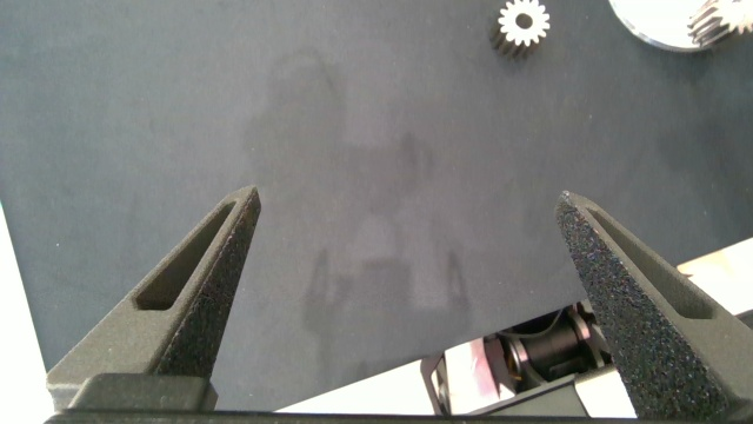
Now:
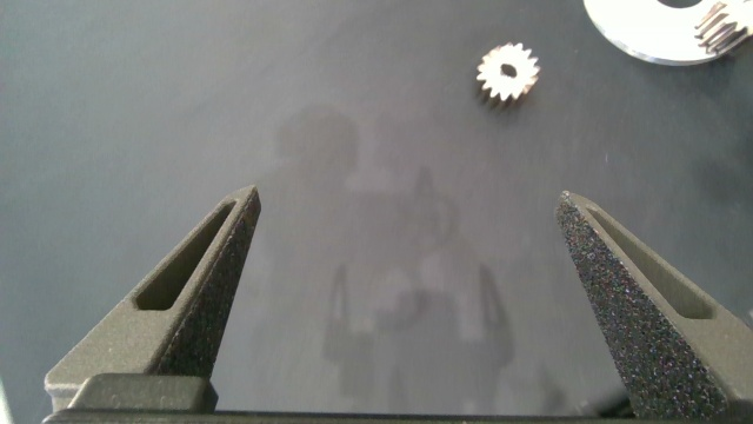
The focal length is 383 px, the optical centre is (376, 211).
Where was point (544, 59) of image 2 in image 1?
[556, 18]
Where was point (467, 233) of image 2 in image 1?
[461, 158]
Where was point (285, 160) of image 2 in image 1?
[310, 64]
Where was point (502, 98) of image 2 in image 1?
[516, 43]
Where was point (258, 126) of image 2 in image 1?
[290, 27]
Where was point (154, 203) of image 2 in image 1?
[181, 80]
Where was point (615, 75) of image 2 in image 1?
[615, 47]
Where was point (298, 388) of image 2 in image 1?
[291, 263]
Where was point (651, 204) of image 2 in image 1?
[618, 162]
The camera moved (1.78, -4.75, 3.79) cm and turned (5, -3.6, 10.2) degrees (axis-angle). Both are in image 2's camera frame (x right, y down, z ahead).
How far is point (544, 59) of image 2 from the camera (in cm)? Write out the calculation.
Same point in image 1: (556, 18)
Lens distortion: small
Without the rotation = (556, 18) rotated by (-5, 3.6, -10.2) degrees = (544, 23)
Disparity in y = 23 - 59 = -36 px
Pixels from centre = 23 - 211 = -188 px
Depth = (focal length · move down - pixels from centre · move ahead) / disparity = (383 · (-4.75) - (-188) · 3.79) / (-36) = (-1819.25 - (-712.52)) / (-36) = -1106.73 / (-36) = 30.7 cm
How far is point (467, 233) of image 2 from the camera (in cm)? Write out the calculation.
Same point in image 1: (461, 158)
Lens distortion: small
Without the rotation = (461, 158) rotated by (-5, 3.6, -10.2) degrees = (478, 175)
Disparity in y = 175 - 233 = -58 px
Pixels from centre = 175 - 211 = -36 px
Depth = (focal length · move down - pixels from centre · move ahead) / disparity = (383 · (-4.75) - (-36) · 3.79) / (-58) = (-1819.25 - (-136.44)) / (-58) = -1682.81 / (-58) = 29.0 cm
